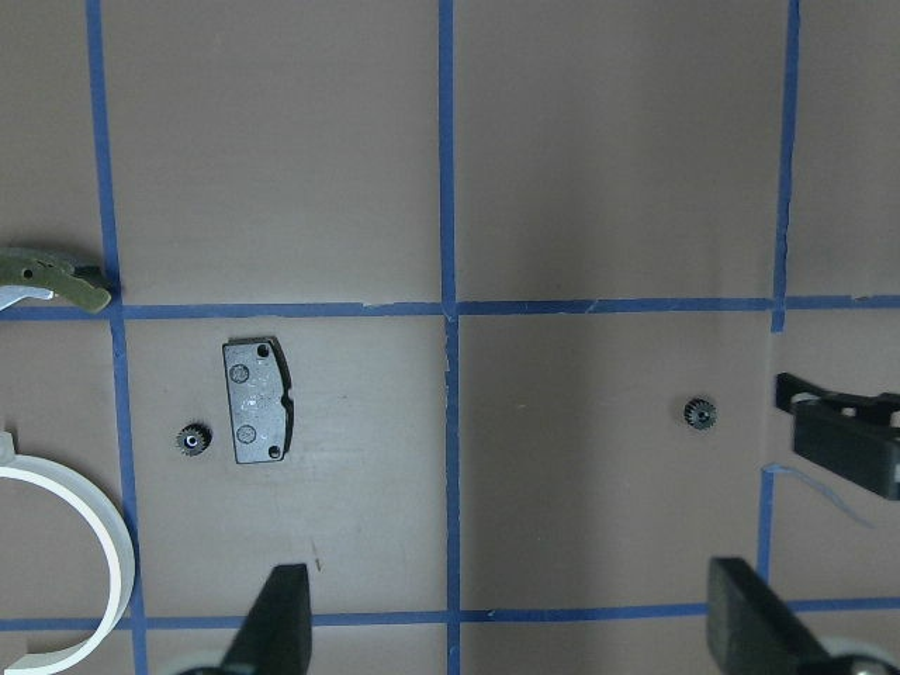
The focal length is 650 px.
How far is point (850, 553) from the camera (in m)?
0.509
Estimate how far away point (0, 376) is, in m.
0.472
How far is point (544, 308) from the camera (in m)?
0.476
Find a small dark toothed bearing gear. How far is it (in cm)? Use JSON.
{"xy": [194, 436], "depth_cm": 47.3}
